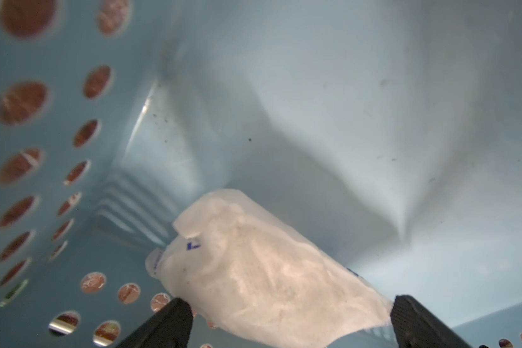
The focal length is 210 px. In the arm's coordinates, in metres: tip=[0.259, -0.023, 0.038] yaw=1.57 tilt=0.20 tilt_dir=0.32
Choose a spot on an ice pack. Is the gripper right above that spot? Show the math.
Ice pack: at (268, 288)
Where the gripper would land: (291, 307)
Error right in the picture ≈ -0.010 m
Error up in the picture ≈ 0.012 m
Picture right, in the arm's axes = (cos(yaw), sin(yaw)) = (cos(1.57), sin(1.57)) = (0.001, 1.000)
Picture up, in the arm's axes = (-sin(yaw), cos(yaw)) = (-1.000, 0.001)
Move = error right * picture right + error up * picture up = -0.010 * (0.001, 1.000) + 0.012 * (-1.000, 0.001) = (-0.012, -0.010) m
Target = tip + move = (0.259, -0.023) + (-0.012, -0.010) = (0.247, -0.033) m
Length of the move = sqrt((-0.012)^2 + (-0.010)^2) = 0.016 m
Lined up (within 0.02 m)? 0.016 < 0.02, so yes
